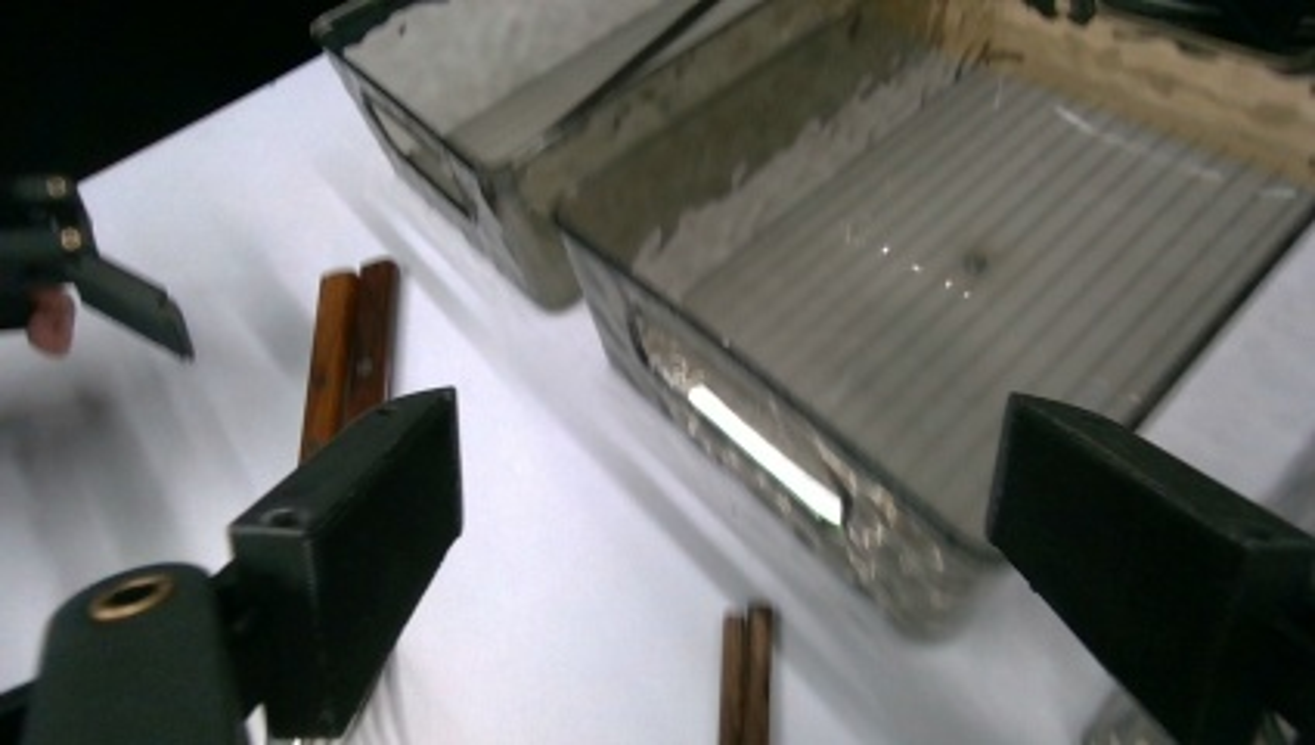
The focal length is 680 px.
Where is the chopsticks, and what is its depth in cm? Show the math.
Position in the image: (745, 678)
Opposite edges: (721, 673), (770, 673)
Apparent span = 770 − 721 = 49 px
Actual span ≈ 1.4 cm
Depth = focal length × actual span / apparent span = 680 × 1.4 / 49 = 19.4 cm
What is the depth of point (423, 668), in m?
0.21
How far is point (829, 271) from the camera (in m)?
0.27
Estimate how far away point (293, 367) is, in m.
0.29
